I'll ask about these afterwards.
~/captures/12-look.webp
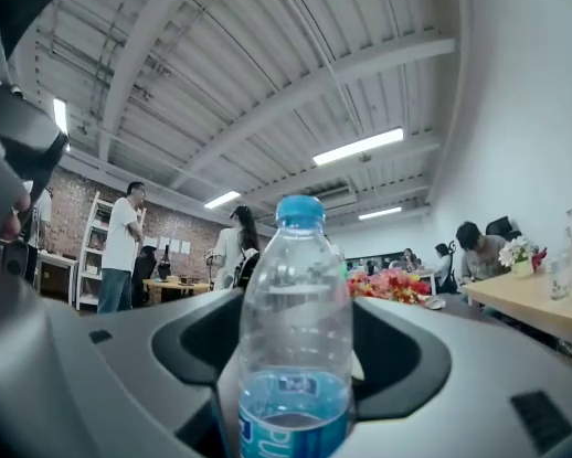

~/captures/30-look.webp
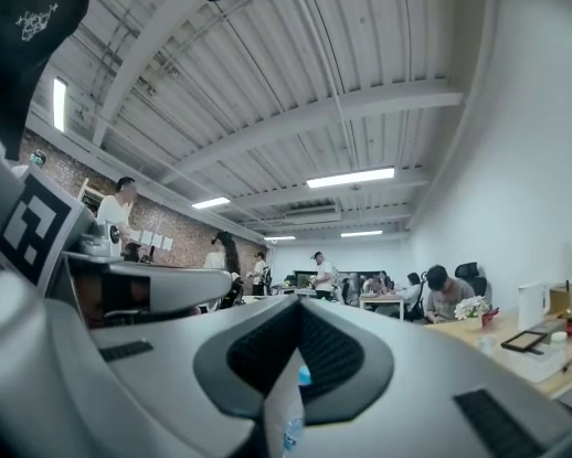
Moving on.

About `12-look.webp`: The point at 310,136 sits 2.50 metres from the camera.
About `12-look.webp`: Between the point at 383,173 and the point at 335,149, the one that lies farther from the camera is the point at 383,173.
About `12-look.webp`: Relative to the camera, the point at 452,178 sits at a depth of 2.13 metres.
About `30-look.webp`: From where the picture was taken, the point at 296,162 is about 2.89 metres away.
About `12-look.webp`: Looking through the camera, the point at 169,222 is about 3.90 metres away.
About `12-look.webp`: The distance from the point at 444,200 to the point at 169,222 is 6.67 metres.
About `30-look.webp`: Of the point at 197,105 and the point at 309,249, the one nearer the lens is the point at 197,105.
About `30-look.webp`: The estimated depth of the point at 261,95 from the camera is 1.67 metres.
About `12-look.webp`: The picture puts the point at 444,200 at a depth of 2.76 metres.
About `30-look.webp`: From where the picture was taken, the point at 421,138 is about 1.88 metres away.
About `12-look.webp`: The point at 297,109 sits 2.01 metres from the camera.
